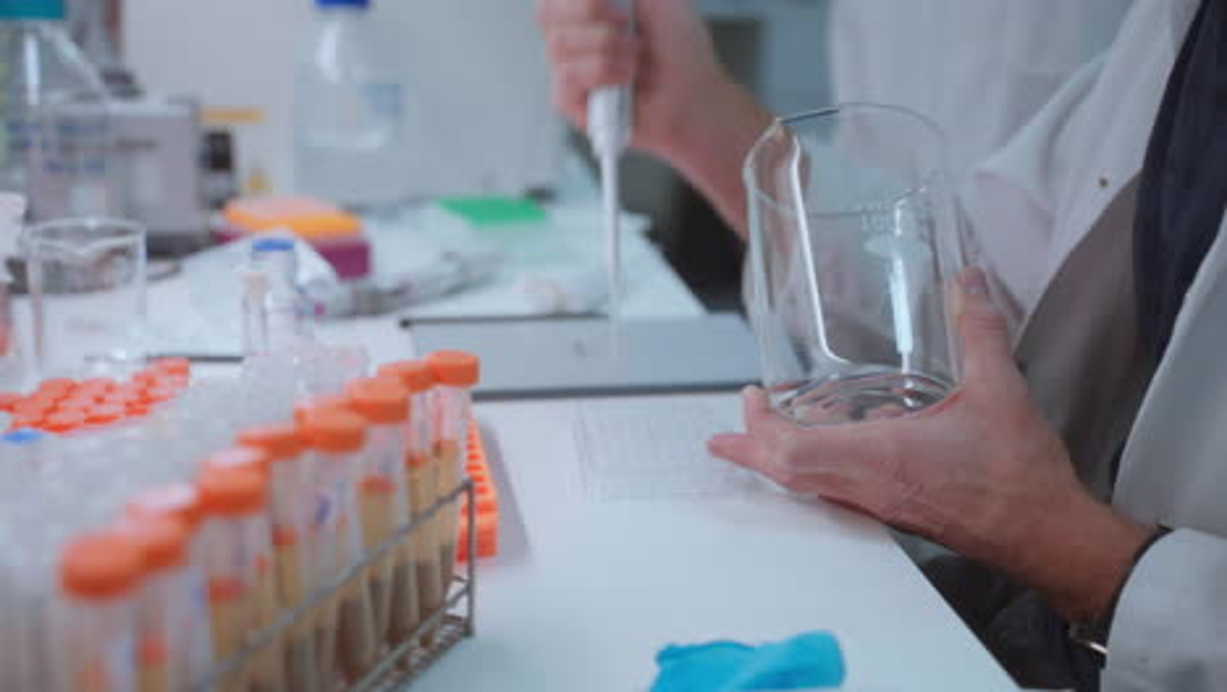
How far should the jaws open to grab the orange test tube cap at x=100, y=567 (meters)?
Around 0.028 meters.

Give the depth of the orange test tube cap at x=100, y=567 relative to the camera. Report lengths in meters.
Around 0.620 meters.

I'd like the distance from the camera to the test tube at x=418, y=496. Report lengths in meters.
Around 0.775 meters.

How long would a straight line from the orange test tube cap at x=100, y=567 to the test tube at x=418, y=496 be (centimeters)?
Around 18.0 centimeters.

